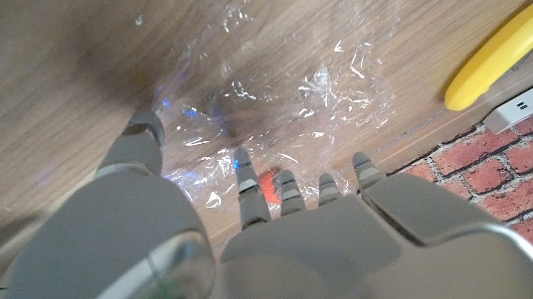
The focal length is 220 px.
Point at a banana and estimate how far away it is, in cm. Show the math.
Position in the image: (509, 46)
Endpoints: (496, 33), (520, 59)
Span in the image = √((520 − 496)² + (59 − 33)²) = 35 px
Actual span ≈ 3.7 cm
Depth = focal length × actual span ÷ span in the image = 220 × 3.7 ÷ 35 = 23.3 cm
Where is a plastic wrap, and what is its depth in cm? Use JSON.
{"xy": [280, 86], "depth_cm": 16.7}
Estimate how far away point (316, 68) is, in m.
0.168
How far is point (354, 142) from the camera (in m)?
0.334
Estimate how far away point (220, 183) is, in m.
0.240
